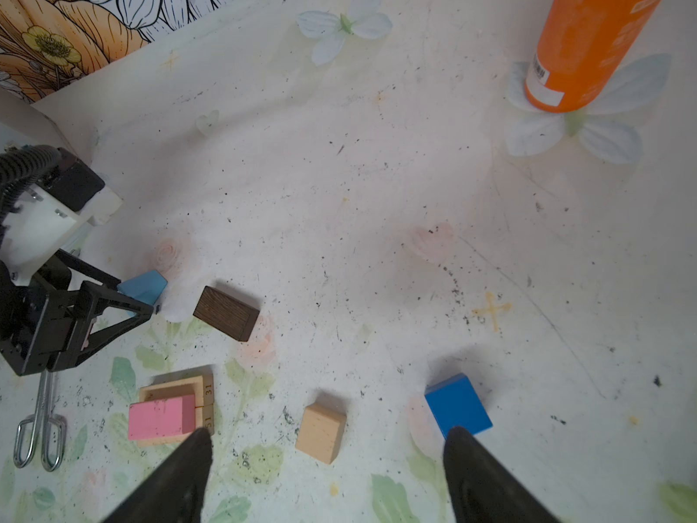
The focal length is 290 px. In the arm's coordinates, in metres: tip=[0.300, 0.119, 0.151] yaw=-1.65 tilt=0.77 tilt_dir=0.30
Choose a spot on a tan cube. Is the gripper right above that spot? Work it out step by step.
Tan cube: pixel (323, 423)
Where the gripper would land: (387, 391)
Error right in the image ≈ -0.045 m
Error up in the image ≈ -0.021 m
Image right, in the arm's axes = (cos(yaw), sin(yaw)) = (cos(-1.65), sin(-1.65)) = (-0.079, -0.997)
Image up, in the arm's axes = (-sin(yaw), cos(yaw)) = (0.997, -0.079)
Move = error right · image right + error up · image up = -0.045 · (-0.079, -0.997) + (-0.021) · (0.997, -0.079) = (-0.017, 0.047) m
Goal = tip + move = (0.300, 0.119) + (-0.017, 0.047) = (0.283, 0.166) m
Distance to move = √((-0.017)² + 0.047²) = 0.050 m
Lined up (within 0.02 m)? 0.050 ≥ 0.02, so no
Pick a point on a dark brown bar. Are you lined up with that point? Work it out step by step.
Dark brown bar: pixel (221, 311)
Where the gripper would land: (387, 391)
Error right in the image ≈ -0.146 m
Error up in the image ≈ 0.062 m
Image right, in the arm's axes = (cos(yaw), sin(yaw)) = (cos(-1.65), sin(-1.65)) = (-0.079, -0.997)
Image up, in the arm's axes = (-sin(yaw), cos(yaw)) = (0.997, -0.079)
Move = error right · image right + error up · image up = -0.146 · (-0.079, -0.997) + 0.062 · (0.997, -0.079) = (0.073, 0.141) m
Goal = tip + move = (0.300, 0.119) + (0.073, 0.141) = (0.373, 0.260) m
Distance to move = √(0.073² + 0.141²) = 0.159 m
Lined up (within 0.02 m)? 0.159 ≥ 0.02, so no
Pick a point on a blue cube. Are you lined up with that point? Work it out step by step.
Blue cube: pixel (454, 402)
Where the gripper would land: (387, 391)
Error right in the image ≈ 0.046 m
Error up in the image ≈ -0.001 m
Image right, in the arm's axes = (cos(yaw), sin(yaw)) = (cos(-1.65), sin(-1.65)) = (-0.079, -0.997)
Image up, in the arm's axes = (-sin(yaw), cos(yaw)) = (0.997, -0.079)
Move = error right · image right + error up · image up = 0.046 · (-0.079, -0.997) + (-0.001) · (0.997, -0.079) = (-0.005, -0.046) m
Goal = tip + move = (0.300, 0.119) + (-0.005, -0.046) = (0.295, 0.073) m
Distance to move = √((-0.005)² + (-0.046)²) = 0.046 m
Lined up (within 0.02 m)? 0.046 ≥ 0.02, so no
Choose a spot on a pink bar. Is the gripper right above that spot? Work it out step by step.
Pink bar: pixel (158, 418)
Where the gripper would land: (387, 391)
Error right in the image ≈ -0.192 m
Error up in the image ≈ -0.024 m
Image right, in the arm's axes = (cos(yaw), sin(yaw)) = (cos(-1.65), sin(-1.65)) = (-0.079, -0.997)
Image up, in the arm's axes = (-sin(yaw), cos(yaw)) = (0.997, -0.079)
Move = error right · image right + error up · image up = -0.192 · (-0.079, -0.997) + (-0.024) · (0.997, -0.079) = (-0.009, 0.193) m
Goal = tip + move = (0.300, 0.119) + (-0.009, 0.193) = (0.291, 0.312) m
Distance to move = √((-0.009)² + 0.193²) = 0.193 m
Lined up (within 0.02 m)? 0.193 ≥ 0.02, so no
